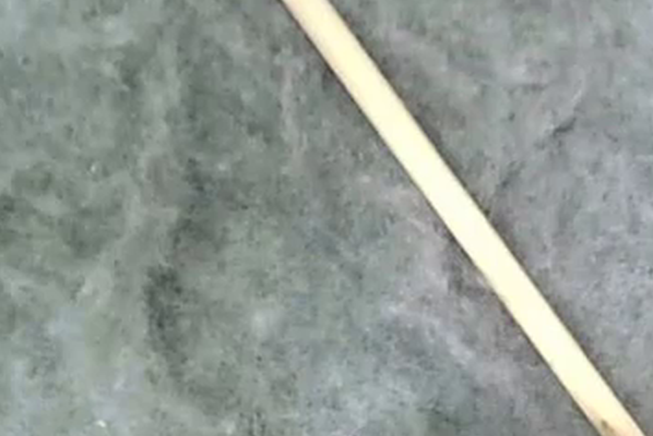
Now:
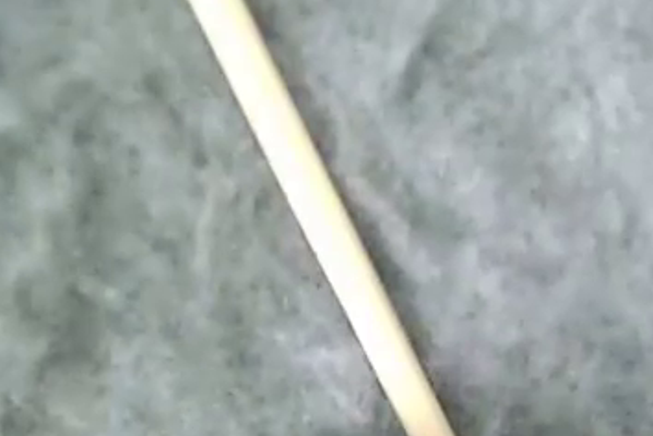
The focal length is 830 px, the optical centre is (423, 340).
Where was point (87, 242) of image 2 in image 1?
[198, 131]
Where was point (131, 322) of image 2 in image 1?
[240, 199]
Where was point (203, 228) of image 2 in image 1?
[286, 104]
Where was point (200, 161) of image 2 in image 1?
[274, 51]
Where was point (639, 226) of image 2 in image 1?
[625, 33]
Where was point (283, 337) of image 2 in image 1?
[362, 180]
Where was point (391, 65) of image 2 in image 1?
out of view
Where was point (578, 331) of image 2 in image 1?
[599, 129]
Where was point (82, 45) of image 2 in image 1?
out of view
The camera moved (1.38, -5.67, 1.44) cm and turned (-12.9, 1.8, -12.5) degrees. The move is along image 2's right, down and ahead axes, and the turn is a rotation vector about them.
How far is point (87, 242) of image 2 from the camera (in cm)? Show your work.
In image 1: (198, 131)
Lens distortion: small
Without the rotation = (198, 131) rotated by (12.9, -1.8, 12.5) degrees = (225, -139)
Shift in y = -139 - 242 = -381 px
Pixels from centre = -139 - 340 = -479 px
Depth = (focal length * move down - pixels from centre * move ahead) / shift = (830 * (-5.67) - (-479) * 1.44) / (-381) = (-4706.1 - (-689.76)) / (-381) = -4016.34 / (-381) = 10.5 cm
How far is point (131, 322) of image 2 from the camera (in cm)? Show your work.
In image 1: (240, 199)
Lens distortion: small
Without the rotation = (240, 199) rotated by (12.9, -1.8, 12.5) degrees = (257, -48)
Shift in y = -48 - 322 = -370 px
Pixels from centre = -48 - 340 = -388 px
Depth = (focal length * move down - pixels from centre * move ahead) / shift = (830 * (-5.67) - (-388) * 1.44) / (-370) = (-4706.1 - (-558.72)) / (-370) = -4147.38 / (-370) = 11.2 cm
